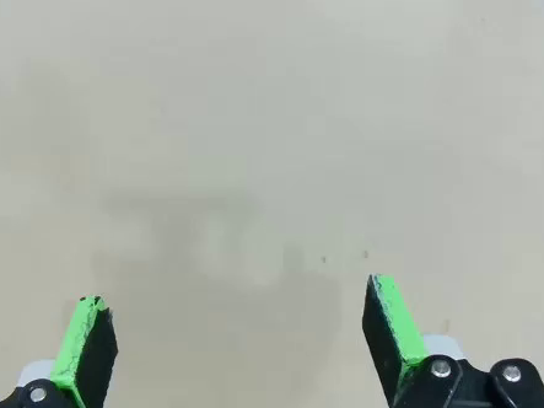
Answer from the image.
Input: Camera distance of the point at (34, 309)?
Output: approximately 0.228 metres
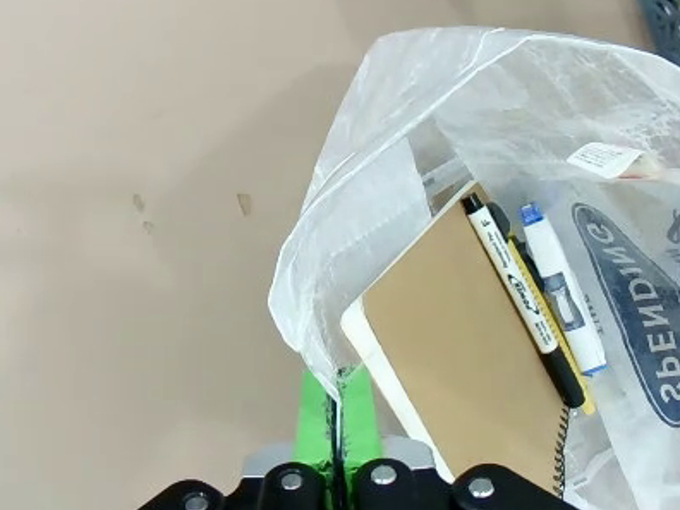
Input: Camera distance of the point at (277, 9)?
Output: approximately 0.339 metres
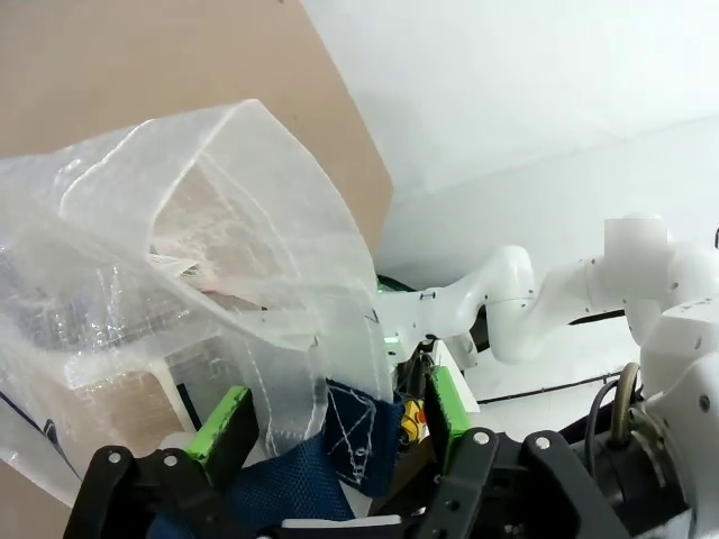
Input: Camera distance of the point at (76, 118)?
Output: approximately 0.263 metres
